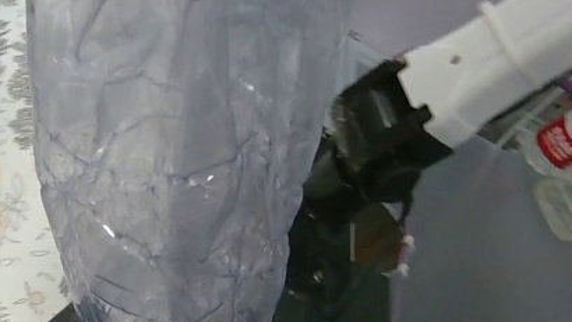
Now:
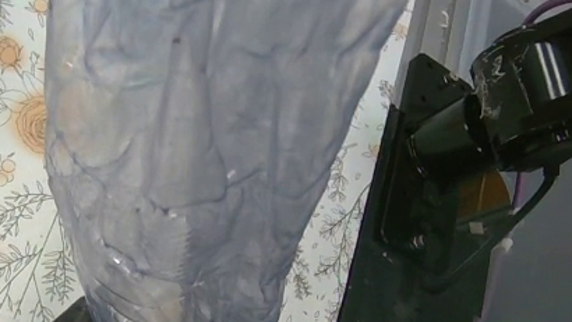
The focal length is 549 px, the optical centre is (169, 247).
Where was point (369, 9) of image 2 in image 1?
moved
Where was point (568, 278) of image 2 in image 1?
[466, 292]
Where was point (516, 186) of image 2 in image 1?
[403, 217]
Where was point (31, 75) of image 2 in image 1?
out of view
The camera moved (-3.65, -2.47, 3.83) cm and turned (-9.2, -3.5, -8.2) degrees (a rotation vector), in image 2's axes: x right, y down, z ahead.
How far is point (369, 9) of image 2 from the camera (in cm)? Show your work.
Match in image 1: it moved, so can't triangulate
Estimated depth ≈ 6.8 cm
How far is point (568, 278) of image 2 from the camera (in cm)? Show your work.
Match in image 1: (466, 292)
Lens distortion: too large to triangulate
Estimated depth ≈ 49.8 cm
